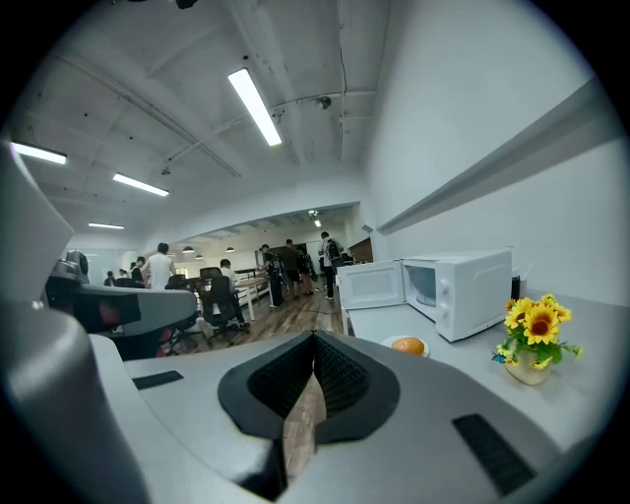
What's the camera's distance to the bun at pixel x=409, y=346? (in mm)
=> Approximately 325 mm.
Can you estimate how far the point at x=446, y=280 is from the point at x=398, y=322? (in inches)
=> Approximately 12.1 in.
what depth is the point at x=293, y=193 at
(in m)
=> Approximately 3.108 m.
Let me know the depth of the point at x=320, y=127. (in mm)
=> Approximately 2103 mm.
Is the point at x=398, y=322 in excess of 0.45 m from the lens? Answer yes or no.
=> Yes.
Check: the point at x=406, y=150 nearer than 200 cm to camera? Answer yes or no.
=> Yes.
